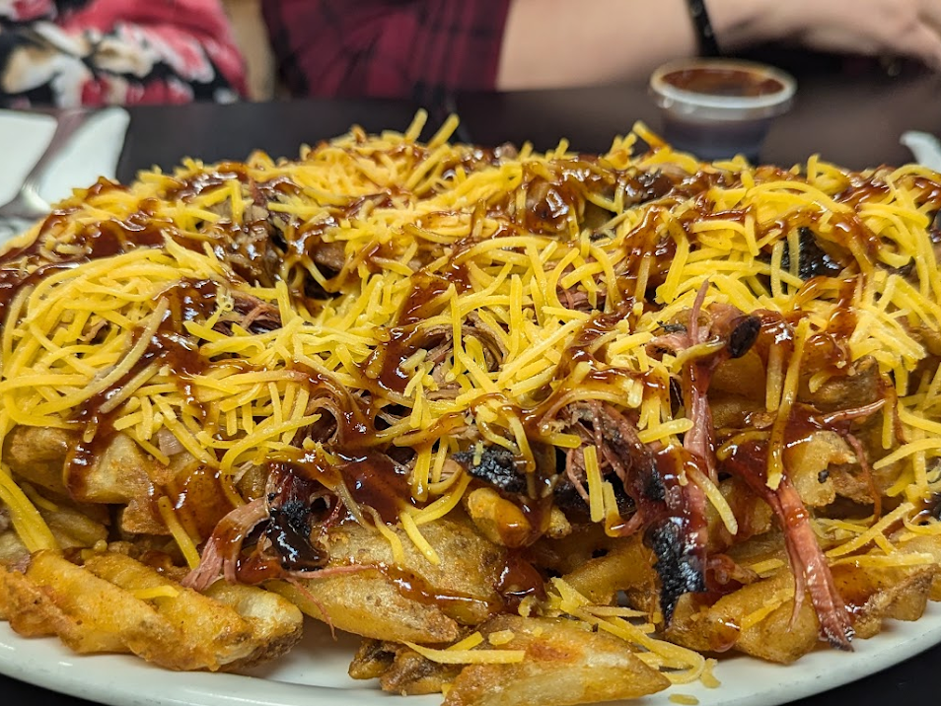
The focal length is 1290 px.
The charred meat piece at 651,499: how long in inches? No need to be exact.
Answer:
2
